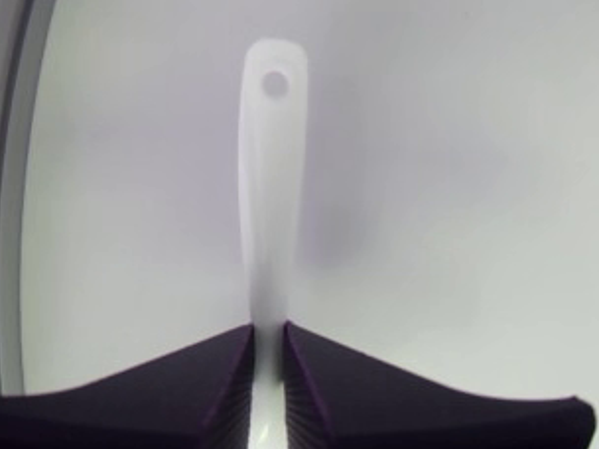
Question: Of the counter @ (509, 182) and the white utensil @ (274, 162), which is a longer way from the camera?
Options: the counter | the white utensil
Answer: the counter

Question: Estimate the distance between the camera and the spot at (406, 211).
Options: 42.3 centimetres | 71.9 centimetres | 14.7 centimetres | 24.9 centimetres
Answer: 14.7 centimetres

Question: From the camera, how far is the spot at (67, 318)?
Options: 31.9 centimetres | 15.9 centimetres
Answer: 15.9 centimetres

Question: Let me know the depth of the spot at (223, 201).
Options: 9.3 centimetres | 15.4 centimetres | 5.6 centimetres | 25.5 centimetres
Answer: 15.4 centimetres

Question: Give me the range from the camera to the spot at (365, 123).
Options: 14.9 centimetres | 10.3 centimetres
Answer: 14.9 centimetres

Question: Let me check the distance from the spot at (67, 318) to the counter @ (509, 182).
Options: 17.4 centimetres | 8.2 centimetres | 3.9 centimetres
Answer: 17.4 centimetres

